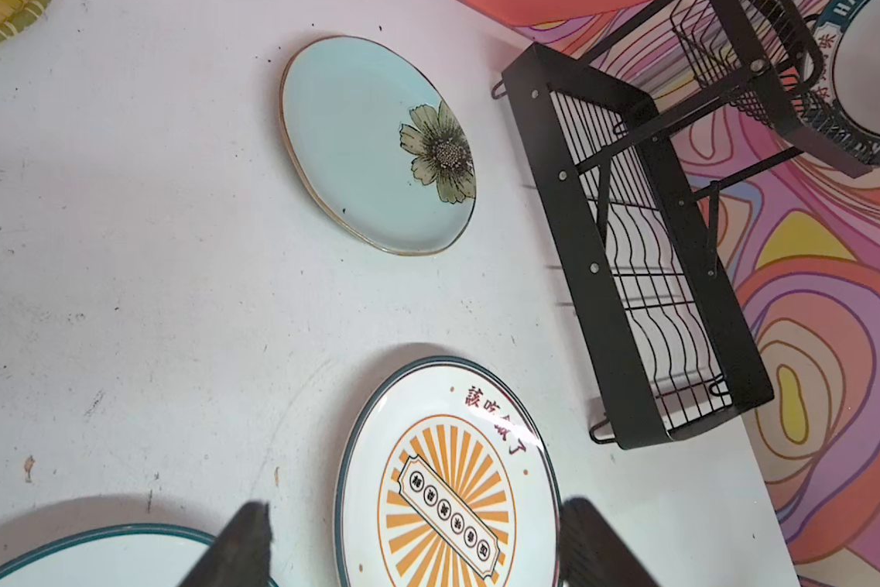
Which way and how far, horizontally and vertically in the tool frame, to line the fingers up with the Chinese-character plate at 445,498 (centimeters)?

The gripper should go 2.2cm to the right and 23.1cm down.

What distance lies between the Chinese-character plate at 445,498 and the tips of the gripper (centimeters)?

29.8cm, roughly.

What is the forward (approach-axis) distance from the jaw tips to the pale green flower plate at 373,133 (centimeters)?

39.2cm ahead.

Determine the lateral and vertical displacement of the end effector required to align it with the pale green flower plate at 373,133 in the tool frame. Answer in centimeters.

To center the pale green flower plate at 373,133 on the tool axis, the gripper moves 3.7cm to the left and 4.4cm down.

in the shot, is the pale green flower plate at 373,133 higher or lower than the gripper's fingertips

The pale green flower plate at 373,133 is higher in the shot.

